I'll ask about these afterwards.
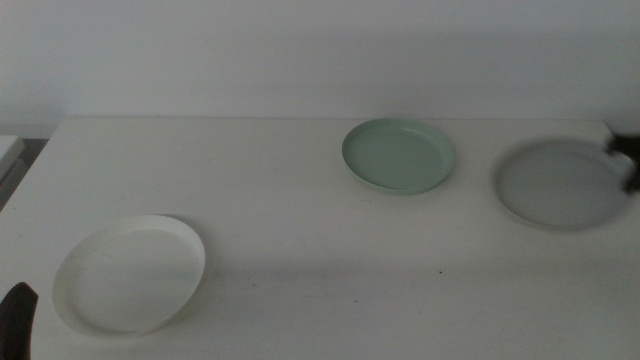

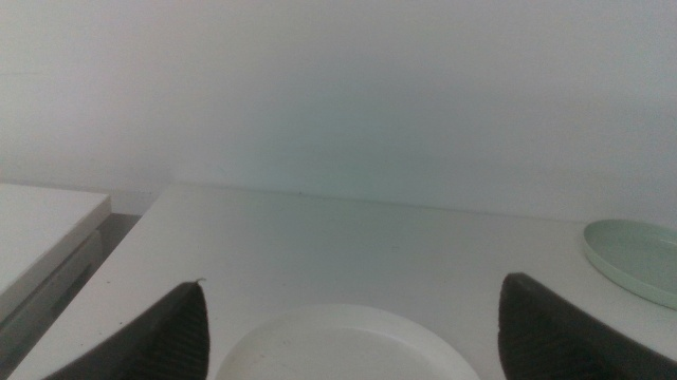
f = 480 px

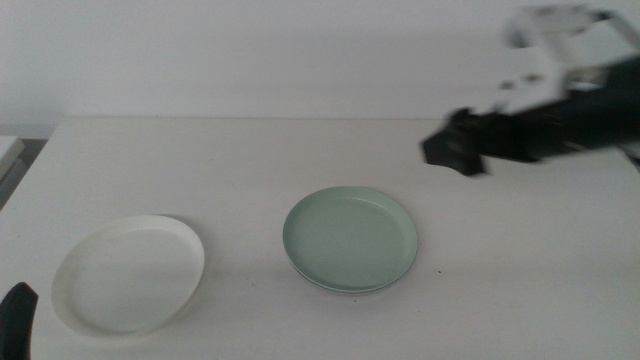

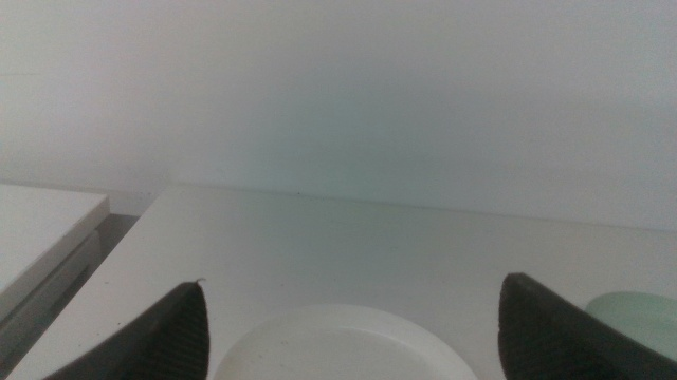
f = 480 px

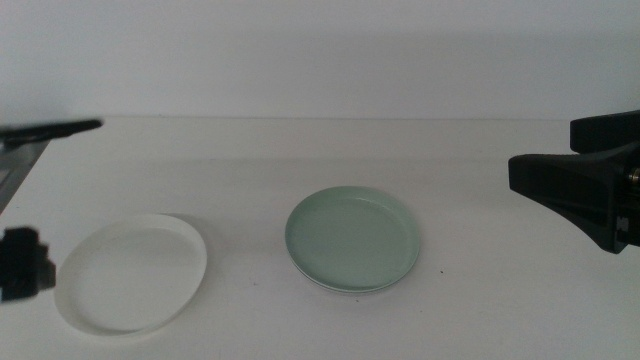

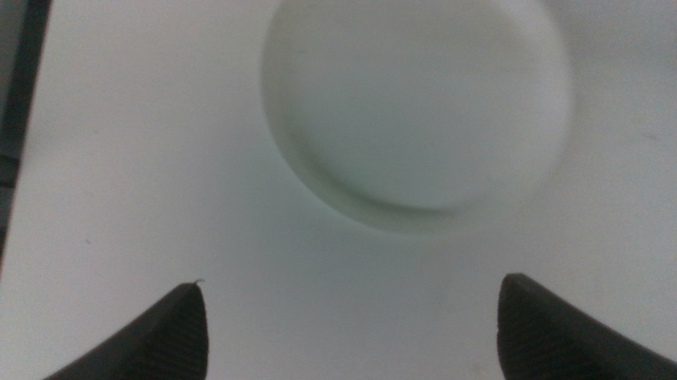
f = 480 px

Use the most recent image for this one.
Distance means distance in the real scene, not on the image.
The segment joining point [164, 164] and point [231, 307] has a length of 9.6 cm.
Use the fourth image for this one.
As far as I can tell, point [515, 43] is 57.4 cm from the camera.
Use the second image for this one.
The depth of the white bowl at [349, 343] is 39.6 cm.
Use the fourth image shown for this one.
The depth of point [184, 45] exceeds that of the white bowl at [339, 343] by 18.7 cm.
